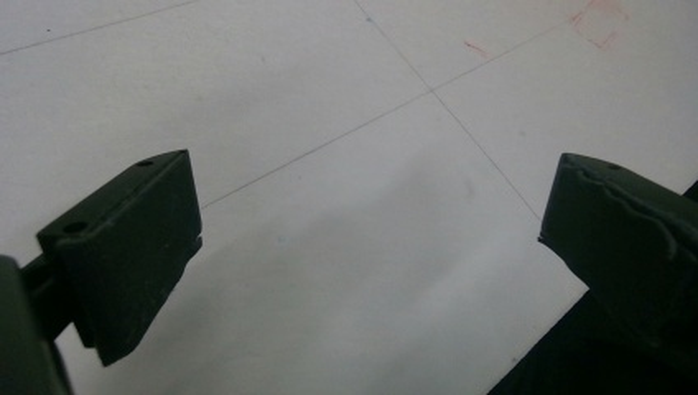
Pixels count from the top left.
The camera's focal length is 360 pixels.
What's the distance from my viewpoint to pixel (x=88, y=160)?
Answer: 12.6 cm
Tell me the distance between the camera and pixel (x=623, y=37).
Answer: 21.5 cm
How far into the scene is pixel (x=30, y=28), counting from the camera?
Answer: 14.2 cm
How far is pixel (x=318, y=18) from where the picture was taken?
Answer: 17.4 cm
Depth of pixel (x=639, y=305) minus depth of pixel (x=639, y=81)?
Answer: -13.8 cm
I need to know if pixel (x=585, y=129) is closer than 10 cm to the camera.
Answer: nope
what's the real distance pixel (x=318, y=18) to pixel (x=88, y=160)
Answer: 11.7 cm
